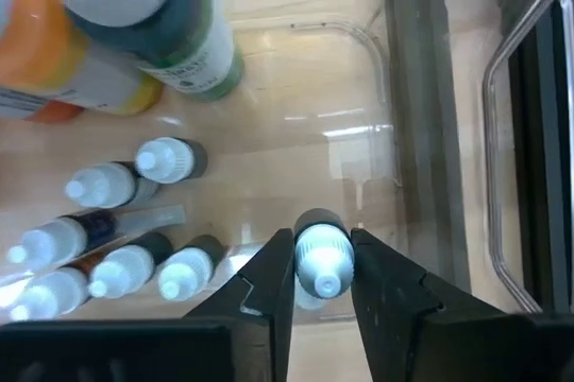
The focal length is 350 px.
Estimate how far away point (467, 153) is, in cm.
17.2
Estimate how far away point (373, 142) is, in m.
0.170
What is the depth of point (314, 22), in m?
0.165
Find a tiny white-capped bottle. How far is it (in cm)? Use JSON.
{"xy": [170, 157], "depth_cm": 12.4}
